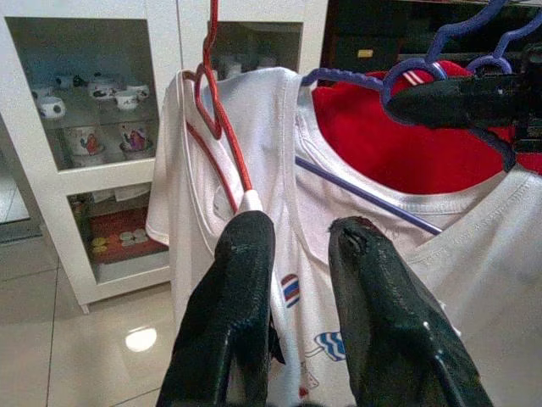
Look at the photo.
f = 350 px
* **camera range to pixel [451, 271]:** 245 mm
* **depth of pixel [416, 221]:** 262 mm
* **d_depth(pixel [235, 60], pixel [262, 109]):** 568 mm
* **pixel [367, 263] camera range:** 72 mm
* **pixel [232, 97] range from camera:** 281 mm
